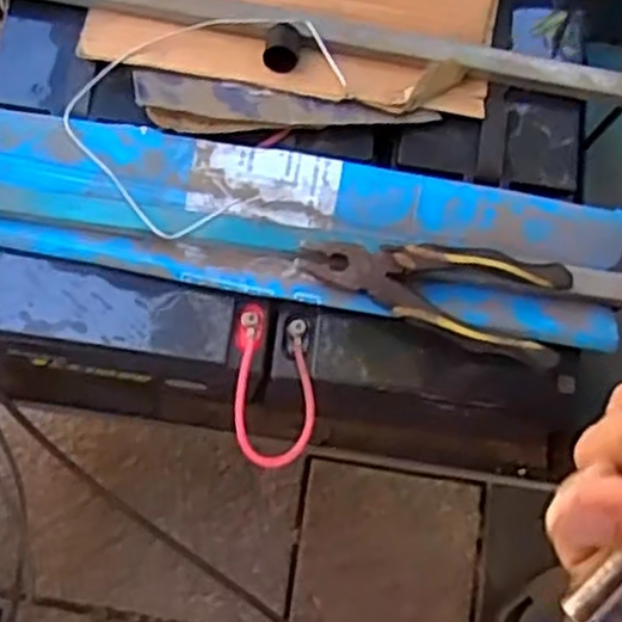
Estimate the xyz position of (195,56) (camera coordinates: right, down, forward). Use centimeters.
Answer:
(-8.9, -19.5, 64.9)

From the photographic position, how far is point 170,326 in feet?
2.091

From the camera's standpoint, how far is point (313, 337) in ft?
2.133

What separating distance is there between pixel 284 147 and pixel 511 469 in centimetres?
34.9

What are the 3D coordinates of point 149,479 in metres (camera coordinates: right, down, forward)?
(-0.188, 0.189, 1.041)

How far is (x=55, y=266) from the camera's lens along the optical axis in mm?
633

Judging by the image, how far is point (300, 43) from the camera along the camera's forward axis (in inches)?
25.72

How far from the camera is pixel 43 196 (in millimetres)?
620

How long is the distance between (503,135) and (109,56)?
0.311 metres

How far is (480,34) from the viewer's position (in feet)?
2.226

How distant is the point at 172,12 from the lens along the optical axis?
25.50 inches

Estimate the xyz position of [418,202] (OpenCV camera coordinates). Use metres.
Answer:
(0.079, -0.083, 0.653)

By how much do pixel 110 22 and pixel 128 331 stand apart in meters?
0.239

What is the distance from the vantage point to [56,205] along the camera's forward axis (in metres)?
0.622

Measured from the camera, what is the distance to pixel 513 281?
0.644 m
